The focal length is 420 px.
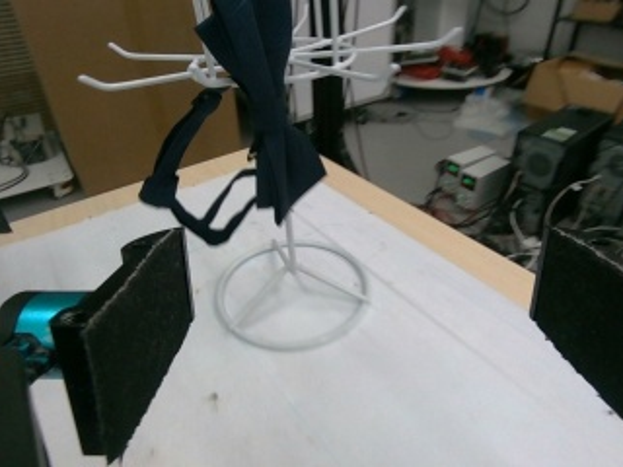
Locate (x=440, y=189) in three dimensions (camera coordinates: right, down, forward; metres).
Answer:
(0.559, -0.189, 1.816)

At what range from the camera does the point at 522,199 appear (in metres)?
1.512

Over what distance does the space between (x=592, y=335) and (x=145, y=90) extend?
2.011 metres

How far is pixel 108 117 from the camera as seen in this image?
179.5cm

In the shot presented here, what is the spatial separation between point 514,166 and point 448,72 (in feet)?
5.113

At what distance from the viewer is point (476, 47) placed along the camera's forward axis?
3155mm

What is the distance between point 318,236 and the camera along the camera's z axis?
0.452 m

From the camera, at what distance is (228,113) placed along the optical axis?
2.062 metres

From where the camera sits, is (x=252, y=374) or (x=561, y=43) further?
(x=561, y=43)

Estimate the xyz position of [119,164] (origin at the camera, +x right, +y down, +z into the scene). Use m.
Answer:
(-0.866, -0.312, 1.917)

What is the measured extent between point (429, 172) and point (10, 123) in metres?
2.022

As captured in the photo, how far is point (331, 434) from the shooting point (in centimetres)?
27.2

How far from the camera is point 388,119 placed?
2626 mm

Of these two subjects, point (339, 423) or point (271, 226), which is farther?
point (271, 226)

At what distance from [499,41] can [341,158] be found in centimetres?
227.4

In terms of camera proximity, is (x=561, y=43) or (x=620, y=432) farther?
(x=561, y=43)

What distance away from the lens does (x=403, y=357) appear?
1.047 feet

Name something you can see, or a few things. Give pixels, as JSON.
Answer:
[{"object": "bow tie", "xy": [269, 107]}]
